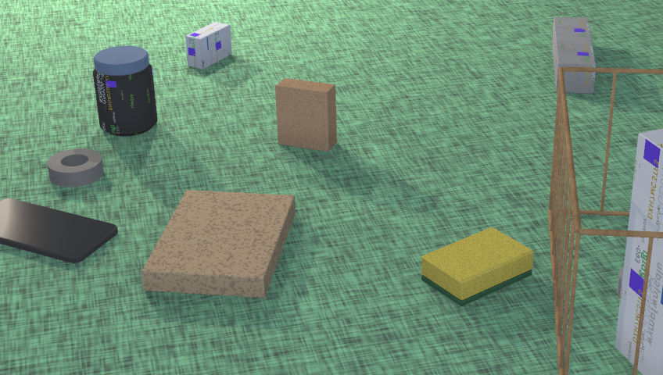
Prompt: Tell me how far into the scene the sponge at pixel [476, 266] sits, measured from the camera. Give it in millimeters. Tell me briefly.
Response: 1103 millimetres or so.

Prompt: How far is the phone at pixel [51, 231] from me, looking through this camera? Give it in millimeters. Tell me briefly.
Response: 1223 millimetres.

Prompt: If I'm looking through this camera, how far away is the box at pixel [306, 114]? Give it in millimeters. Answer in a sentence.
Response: Its depth is about 1383 millimetres.

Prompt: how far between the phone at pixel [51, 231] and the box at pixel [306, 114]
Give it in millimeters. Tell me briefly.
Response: Best guess: 338 millimetres.

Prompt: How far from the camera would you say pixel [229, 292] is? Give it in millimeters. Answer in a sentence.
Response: It's about 1117 millimetres away.

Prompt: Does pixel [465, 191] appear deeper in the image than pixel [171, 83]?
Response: no

